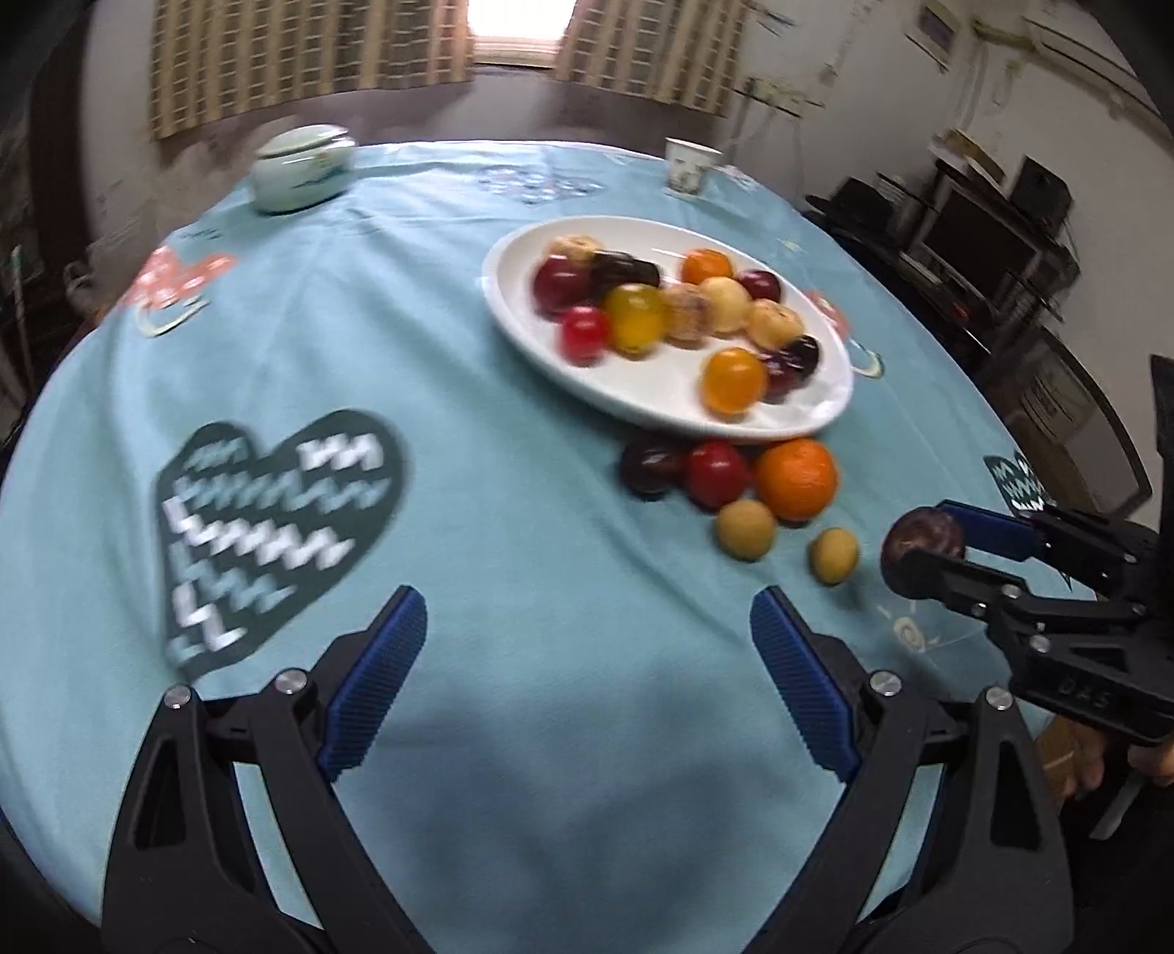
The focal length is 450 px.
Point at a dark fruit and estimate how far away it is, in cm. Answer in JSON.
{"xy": [560, 279], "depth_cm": 25.8}
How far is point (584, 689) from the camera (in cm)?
15.1
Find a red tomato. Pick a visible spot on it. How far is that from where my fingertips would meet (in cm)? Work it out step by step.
Where the fingertips would meet: pixel (585, 583), depth ≈ 13.1 cm
Red tomato: pixel (585, 326), depth ≈ 24.0 cm
Forward = object depth - fingertip depth = 24.0 - 13.1 = 10.9 cm
Right of the fingertips ≈ 0.0 cm
Down from the fingertips ≈ -11.1 cm
Straight-line distance = √(forward² + right² + down²) = √(10.9² + 0.0² + (-11.1)²) = 15.6 cm
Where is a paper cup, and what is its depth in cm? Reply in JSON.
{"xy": [690, 160], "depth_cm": 49.4}
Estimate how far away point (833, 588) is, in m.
0.196
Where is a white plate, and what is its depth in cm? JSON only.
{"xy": [666, 385], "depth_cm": 25.9}
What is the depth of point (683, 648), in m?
0.166
